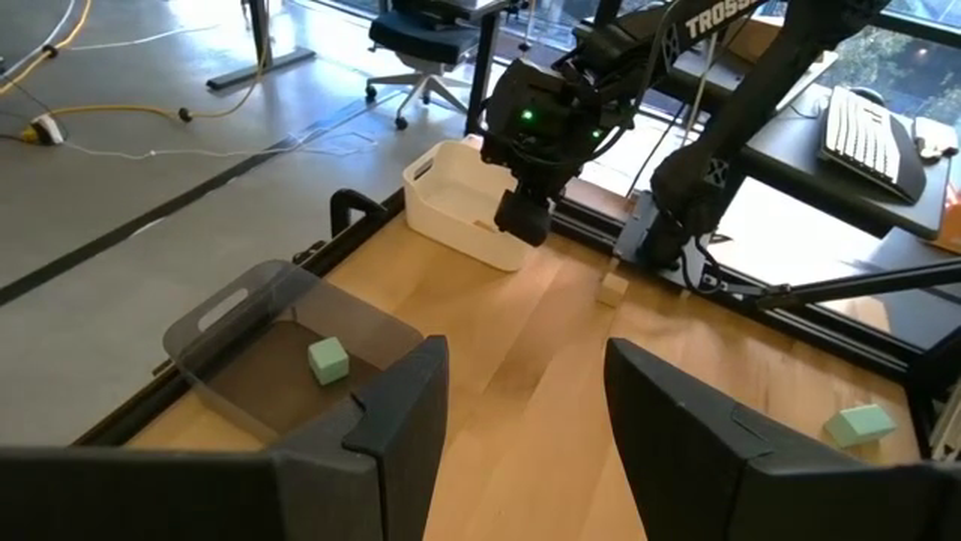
Input: Set the gripper width for the small teal block @ [325, 352]: how wide is it? Report lengths in mm. A rough figure will do.
Output: My estimate is 36 mm.
